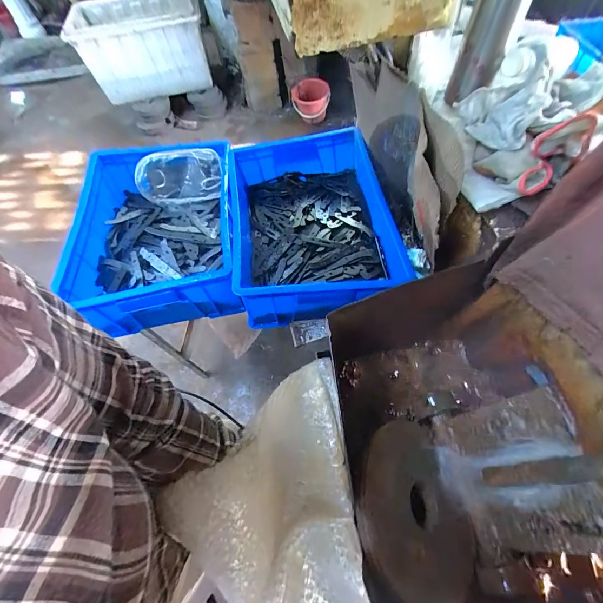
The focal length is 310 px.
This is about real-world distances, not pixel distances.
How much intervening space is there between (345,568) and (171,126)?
7.811ft

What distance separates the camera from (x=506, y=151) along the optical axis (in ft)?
1.241

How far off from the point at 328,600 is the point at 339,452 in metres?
0.187

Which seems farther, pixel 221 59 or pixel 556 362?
pixel 221 59

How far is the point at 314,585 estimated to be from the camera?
41.2 centimetres

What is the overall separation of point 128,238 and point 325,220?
0.418m

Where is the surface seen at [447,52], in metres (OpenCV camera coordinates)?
(0.210, -0.357, 0.431)

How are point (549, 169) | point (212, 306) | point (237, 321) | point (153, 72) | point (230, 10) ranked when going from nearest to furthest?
1. point (549, 169)
2. point (212, 306)
3. point (237, 321)
4. point (230, 10)
5. point (153, 72)

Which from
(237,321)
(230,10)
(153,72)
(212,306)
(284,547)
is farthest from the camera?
(153,72)

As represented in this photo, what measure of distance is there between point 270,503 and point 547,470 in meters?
0.339

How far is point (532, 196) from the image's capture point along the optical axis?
37.0 cm

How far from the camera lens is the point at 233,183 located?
65.8 cm

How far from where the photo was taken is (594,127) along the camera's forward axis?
1.011 ft

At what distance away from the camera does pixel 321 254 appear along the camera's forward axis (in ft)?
2.058

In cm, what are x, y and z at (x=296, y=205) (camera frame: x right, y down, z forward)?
(-0.9, -21.5, 69.7)

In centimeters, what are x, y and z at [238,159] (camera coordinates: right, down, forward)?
(-14.2, -32.9, 72.9)

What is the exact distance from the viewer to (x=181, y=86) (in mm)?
1917

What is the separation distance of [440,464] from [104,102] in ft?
9.227

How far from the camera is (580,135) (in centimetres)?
33.9

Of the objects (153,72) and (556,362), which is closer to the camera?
(556,362)

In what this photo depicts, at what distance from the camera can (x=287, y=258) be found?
0.630 meters

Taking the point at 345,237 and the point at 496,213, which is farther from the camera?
the point at 345,237

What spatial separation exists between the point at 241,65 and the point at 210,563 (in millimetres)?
2103
